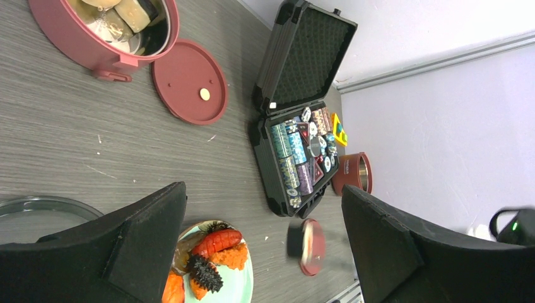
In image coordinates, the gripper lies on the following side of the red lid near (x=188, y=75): right.
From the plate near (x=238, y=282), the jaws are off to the right as seen in the photo.
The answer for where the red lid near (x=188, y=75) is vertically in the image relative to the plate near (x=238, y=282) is up.
